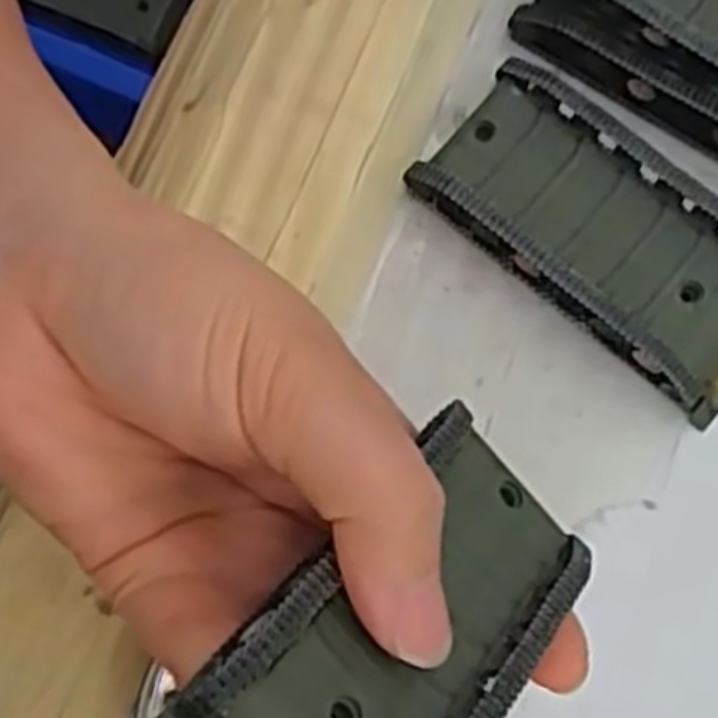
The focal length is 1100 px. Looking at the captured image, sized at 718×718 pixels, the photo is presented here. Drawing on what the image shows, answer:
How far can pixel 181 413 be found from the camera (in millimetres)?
192

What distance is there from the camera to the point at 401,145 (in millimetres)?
296

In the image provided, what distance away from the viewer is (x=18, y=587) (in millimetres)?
267

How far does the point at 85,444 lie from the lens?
0.679 ft

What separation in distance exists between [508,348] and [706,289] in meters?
0.051

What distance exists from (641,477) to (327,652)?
0.405ft

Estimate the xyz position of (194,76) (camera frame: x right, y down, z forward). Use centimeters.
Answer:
(-4.4, -7.6, 29.4)

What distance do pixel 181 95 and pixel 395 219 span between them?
66 mm

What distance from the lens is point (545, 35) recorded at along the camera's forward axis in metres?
0.295

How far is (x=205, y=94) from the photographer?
0.291 m

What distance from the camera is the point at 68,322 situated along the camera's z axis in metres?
0.201

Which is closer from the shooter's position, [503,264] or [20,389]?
[20,389]

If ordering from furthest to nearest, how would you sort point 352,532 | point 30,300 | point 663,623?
point 663,623 → point 30,300 → point 352,532

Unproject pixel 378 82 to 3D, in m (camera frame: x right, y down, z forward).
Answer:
(0.005, -0.074, 0.296)

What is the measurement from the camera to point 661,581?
0.904ft

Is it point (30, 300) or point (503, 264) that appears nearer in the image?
point (30, 300)

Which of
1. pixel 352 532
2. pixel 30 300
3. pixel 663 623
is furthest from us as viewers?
pixel 663 623

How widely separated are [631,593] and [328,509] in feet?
0.390

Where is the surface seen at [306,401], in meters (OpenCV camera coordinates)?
(-0.009, 0.007, 0.187)

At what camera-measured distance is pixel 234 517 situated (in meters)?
0.225

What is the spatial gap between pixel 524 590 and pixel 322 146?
5.11 inches

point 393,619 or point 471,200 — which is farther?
point 471,200
